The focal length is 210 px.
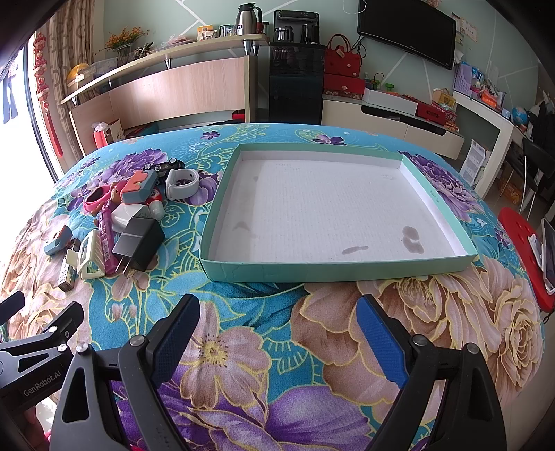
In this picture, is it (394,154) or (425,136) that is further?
(425,136)

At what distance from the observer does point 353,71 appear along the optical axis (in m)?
1.06

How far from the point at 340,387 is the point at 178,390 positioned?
118 millimetres

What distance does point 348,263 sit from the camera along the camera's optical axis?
6.27 inches

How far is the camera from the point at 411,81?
1141mm

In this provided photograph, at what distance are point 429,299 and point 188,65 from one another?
1.65 metres

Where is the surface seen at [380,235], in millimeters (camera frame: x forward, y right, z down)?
(217, 116, -4)

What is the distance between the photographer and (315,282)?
0.18m

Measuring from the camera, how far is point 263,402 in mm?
115

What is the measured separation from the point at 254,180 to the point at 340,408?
27.9 centimetres

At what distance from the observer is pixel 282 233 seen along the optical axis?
0.22 meters

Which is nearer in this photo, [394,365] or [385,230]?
[394,365]

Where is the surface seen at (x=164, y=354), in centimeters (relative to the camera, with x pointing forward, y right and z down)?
(6.5, -4.3, 4.5)

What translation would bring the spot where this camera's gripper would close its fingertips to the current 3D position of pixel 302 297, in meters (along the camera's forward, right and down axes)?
(0.044, 0.021, 0.013)

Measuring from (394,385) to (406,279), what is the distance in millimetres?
103

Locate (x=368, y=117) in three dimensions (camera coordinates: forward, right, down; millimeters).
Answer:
(1151, 608, -802)

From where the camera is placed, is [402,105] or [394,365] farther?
[402,105]

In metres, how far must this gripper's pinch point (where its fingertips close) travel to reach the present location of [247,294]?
0.05

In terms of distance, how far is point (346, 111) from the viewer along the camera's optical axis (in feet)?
3.73

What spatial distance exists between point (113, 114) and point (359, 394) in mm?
2043

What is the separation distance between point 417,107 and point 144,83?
6.651 ft

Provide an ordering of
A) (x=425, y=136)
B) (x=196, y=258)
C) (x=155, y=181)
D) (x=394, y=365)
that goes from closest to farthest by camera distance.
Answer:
(x=394, y=365) < (x=196, y=258) < (x=155, y=181) < (x=425, y=136)

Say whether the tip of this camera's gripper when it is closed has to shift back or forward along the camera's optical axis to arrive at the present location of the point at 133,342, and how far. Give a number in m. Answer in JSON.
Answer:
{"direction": "back", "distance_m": 0.066}

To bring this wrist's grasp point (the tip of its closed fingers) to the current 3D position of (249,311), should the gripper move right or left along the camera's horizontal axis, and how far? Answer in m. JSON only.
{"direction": "left", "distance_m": 0.023}

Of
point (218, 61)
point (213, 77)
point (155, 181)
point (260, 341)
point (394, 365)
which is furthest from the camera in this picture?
point (213, 77)

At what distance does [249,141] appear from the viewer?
376 millimetres

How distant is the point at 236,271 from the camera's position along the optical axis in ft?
0.55
